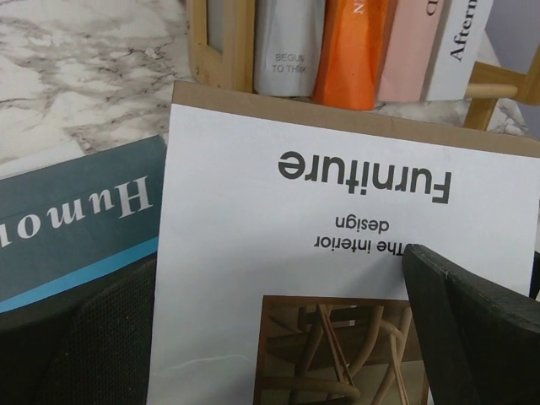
1. Is it the orange book at pixel <359, 18> or the pink book at pixel <417, 17> that is closer to the gripper's fingertips?
the orange book
2. Compared with the white book at pixel <439, 88>, is the pink book at pixel <417, 17> down or up in the picture?
up
3. In the camera image, which side of the hand is the white book at pixel <439, 88> on: right or left?
right
